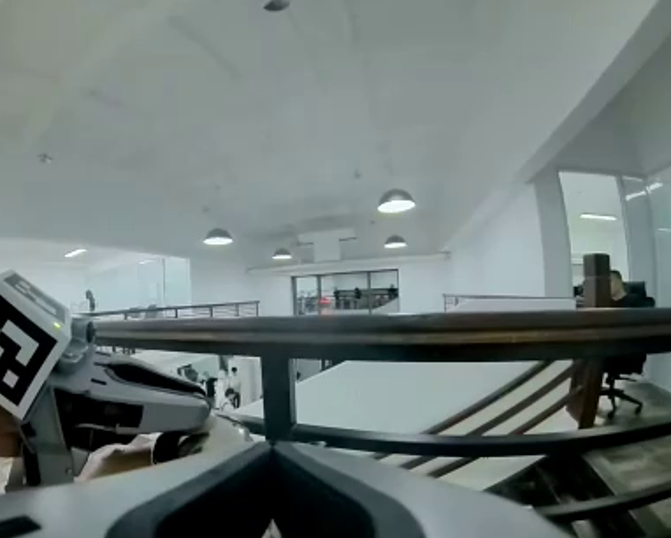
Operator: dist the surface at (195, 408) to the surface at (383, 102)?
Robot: Around 3.94m.
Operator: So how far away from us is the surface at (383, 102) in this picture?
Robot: Around 3.31m.
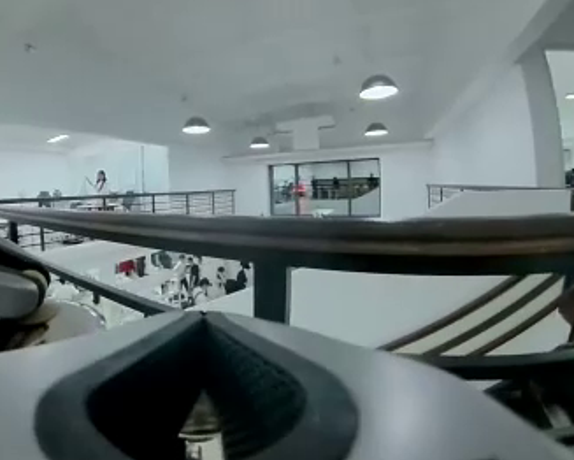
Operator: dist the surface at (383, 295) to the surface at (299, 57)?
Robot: Around 3.94m.
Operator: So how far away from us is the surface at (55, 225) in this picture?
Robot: Around 0.67m.
